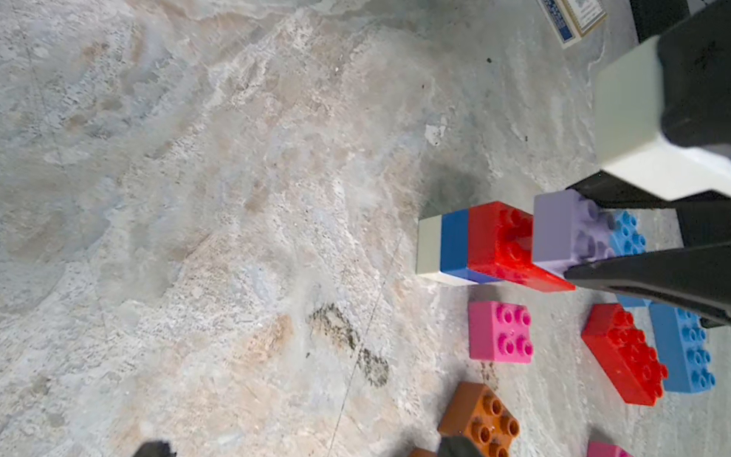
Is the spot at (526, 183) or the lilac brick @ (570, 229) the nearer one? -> the lilac brick @ (570, 229)
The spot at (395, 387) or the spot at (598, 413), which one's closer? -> the spot at (395, 387)
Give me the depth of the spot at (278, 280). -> 25 cm
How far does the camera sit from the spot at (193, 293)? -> 22 cm
